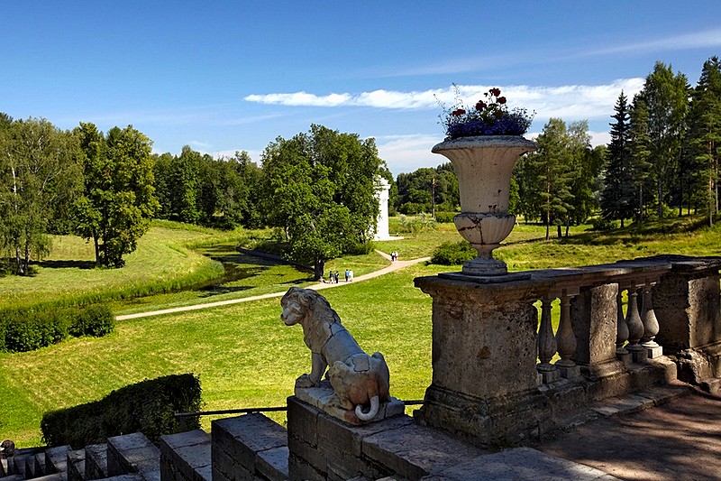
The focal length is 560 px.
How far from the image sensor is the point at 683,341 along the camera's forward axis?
4.80m

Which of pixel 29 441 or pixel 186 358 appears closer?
pixel 29 441

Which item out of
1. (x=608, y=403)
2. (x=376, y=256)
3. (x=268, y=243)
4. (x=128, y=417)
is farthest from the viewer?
(x=268, y=243)

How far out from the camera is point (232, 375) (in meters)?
16.8

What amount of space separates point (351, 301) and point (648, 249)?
19431 millimetres

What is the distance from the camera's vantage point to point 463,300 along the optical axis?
11.5 ft

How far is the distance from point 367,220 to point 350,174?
3.66 meters

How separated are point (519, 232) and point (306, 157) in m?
24.9

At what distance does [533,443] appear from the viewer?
355cm

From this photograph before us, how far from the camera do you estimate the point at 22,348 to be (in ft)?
66.9

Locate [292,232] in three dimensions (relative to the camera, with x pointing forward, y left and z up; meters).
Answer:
(35.03, 4.25, 0.51)

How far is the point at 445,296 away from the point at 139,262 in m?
42.5

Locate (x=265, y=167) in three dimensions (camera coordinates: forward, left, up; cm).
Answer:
(4466, 756, 581)

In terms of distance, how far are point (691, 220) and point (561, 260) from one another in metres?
11.1

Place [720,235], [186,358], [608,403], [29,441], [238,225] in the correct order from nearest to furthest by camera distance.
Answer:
[608,403], [29,441], [186,358], [720,235], [238,225]

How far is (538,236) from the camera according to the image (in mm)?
50562

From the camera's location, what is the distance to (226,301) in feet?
93.9

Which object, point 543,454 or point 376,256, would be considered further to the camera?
point 376,256

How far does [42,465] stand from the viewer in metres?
8.80

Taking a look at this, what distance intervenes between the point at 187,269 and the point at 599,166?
43.6 meters

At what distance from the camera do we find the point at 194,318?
82.2 feet

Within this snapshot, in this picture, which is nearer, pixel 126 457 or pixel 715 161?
pixel 126 457

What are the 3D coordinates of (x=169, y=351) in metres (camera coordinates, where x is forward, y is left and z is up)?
(19.94, 6.77, -3.94)
